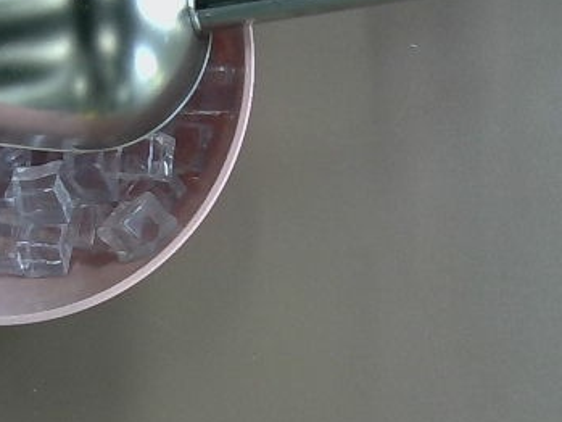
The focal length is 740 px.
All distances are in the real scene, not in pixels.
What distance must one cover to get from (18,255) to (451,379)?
0.729 ft

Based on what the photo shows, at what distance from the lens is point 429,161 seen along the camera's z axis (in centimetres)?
38.8

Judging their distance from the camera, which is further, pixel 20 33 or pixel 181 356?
pixel 181 356

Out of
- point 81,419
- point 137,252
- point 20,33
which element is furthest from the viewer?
point 81,419

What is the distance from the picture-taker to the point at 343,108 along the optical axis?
38.7cm

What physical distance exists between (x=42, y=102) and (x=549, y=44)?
0.844 ft

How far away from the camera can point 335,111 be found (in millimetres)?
386

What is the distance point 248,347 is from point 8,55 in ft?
0.608

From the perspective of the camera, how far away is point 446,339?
0.384 m

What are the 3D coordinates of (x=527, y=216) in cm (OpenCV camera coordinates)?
(12.5, 0.3, 38.9)

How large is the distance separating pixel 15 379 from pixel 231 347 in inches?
4.43

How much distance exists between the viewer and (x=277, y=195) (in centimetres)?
38.3

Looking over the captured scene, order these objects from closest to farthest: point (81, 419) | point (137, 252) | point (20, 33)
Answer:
point (20, 33) < point (137, 252) < point (81, 419)

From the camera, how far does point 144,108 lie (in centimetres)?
28.1

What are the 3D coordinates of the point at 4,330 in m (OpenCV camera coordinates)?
(-0.143, 0.062, 0.372)

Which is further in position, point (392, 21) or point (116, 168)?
point (392, 21)

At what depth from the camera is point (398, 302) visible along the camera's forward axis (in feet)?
1.259

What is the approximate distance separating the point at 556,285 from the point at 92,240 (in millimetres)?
233

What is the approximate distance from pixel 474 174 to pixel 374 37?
86mm

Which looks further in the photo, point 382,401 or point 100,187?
point 382,401

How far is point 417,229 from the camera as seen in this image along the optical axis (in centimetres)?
38.6

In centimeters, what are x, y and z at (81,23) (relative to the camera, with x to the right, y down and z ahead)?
(-7.2, -6.8, 26.8)

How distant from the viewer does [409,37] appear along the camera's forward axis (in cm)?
39.0
